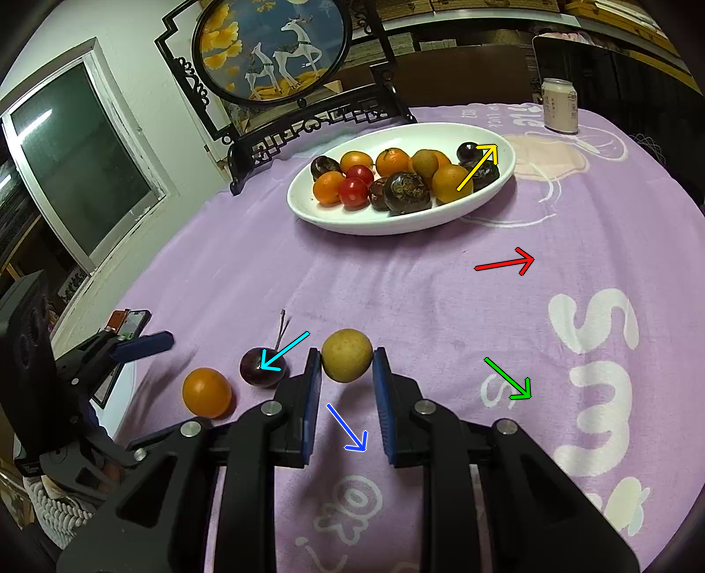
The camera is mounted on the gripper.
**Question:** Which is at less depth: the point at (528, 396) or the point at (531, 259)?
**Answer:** The point at (528, 396).

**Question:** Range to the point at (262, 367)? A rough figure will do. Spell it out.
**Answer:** One hundred fifty-eight millimetres.

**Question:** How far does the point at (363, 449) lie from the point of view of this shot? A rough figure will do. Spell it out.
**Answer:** One hundred twenty-five millimetres.

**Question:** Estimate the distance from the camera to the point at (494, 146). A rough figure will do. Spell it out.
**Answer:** Two hundred forty-five millimetres.

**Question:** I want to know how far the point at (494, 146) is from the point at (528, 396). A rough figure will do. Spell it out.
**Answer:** Two hundred sixty-five millimetres.

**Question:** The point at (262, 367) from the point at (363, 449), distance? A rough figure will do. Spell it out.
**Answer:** Seventy-eight millimetres.

